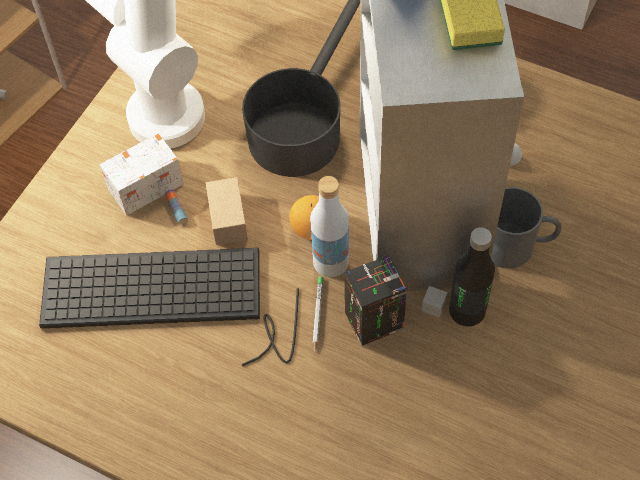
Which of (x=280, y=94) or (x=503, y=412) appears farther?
(x=280, y=94)

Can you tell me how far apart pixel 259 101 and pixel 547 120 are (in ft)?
1.71

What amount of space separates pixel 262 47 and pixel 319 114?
19.7cm

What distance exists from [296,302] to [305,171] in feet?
0.84

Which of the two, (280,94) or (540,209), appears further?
(280,94)

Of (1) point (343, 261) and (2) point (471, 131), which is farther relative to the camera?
(1) point (343, 261)

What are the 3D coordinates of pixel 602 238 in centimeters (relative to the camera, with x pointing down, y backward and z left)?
(-0.3, -188.9, -47.6)

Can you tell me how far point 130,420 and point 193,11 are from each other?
33.39 inches

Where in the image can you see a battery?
(176, 207)

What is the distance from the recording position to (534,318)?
1814 mm

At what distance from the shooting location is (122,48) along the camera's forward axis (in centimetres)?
185.7

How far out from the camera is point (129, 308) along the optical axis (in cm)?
182.3

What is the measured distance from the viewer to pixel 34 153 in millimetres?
2986

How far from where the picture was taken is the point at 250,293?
6.011 ft

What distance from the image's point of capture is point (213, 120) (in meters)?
2.04

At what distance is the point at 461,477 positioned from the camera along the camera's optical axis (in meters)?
1.68

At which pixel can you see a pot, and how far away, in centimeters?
[296, 113], 203.8 centimeters

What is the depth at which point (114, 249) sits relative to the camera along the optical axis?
1902 millimetres

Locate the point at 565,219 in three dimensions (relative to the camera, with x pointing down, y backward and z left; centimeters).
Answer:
(-3.5, -191.0, -41.9)
